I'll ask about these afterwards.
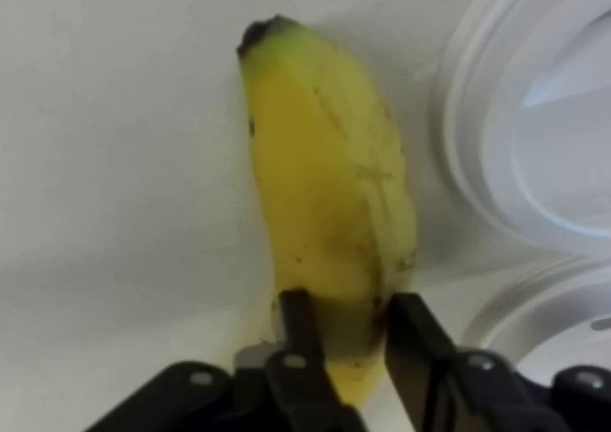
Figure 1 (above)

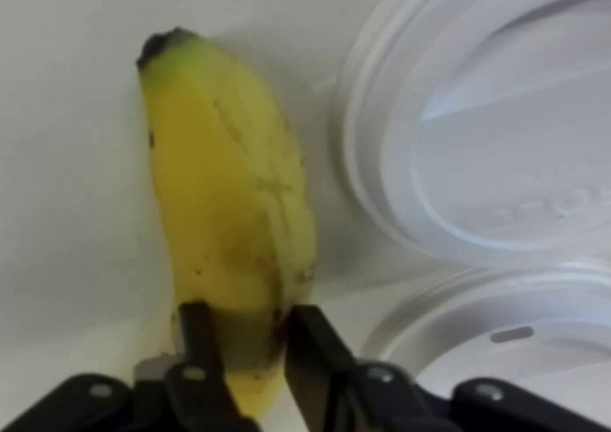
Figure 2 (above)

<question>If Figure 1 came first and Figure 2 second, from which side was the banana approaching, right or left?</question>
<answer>Right.</answer>
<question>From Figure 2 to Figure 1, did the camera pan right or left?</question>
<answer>Left.</answer>
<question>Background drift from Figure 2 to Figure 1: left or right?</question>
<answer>Right.</answer>
